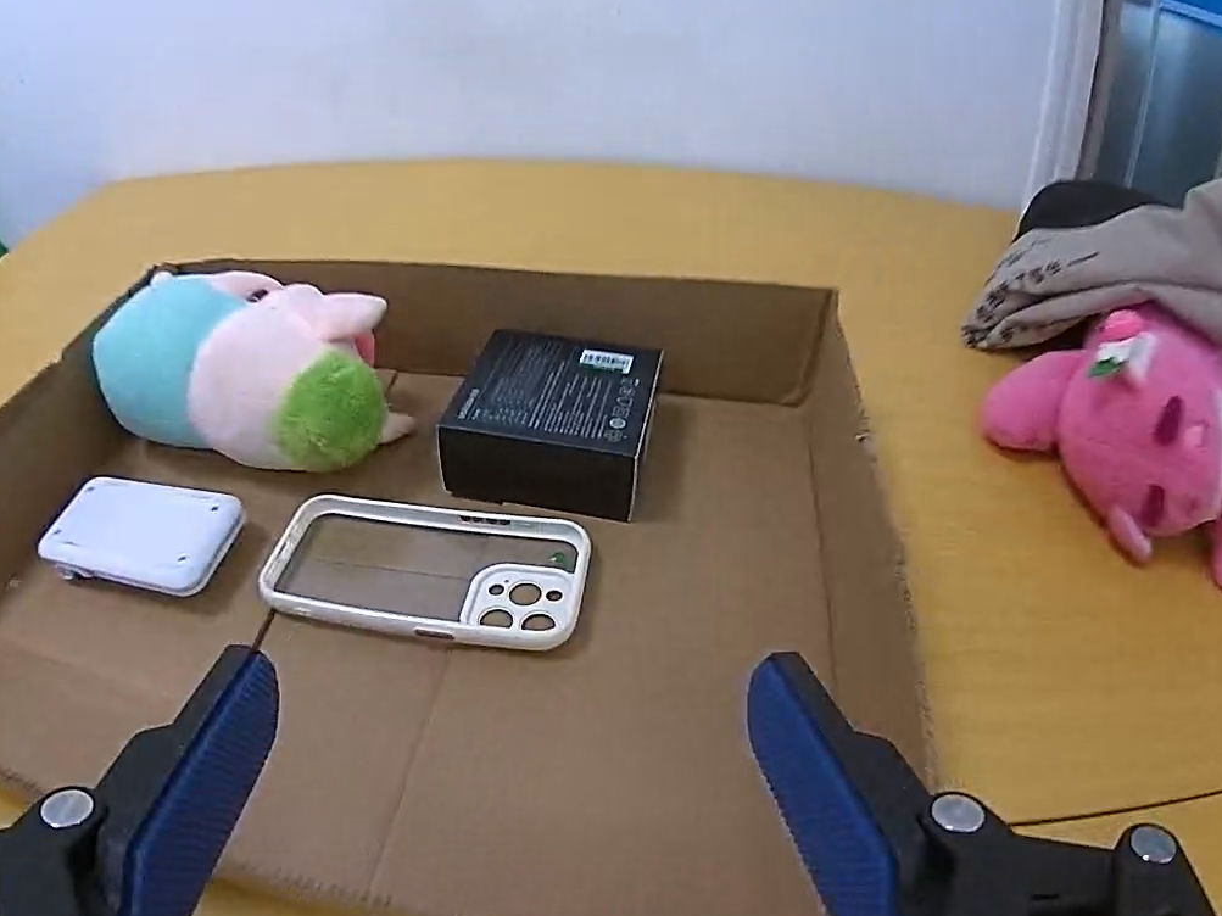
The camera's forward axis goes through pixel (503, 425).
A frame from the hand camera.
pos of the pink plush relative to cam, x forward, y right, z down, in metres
(0.298, 0.352, -0.007)
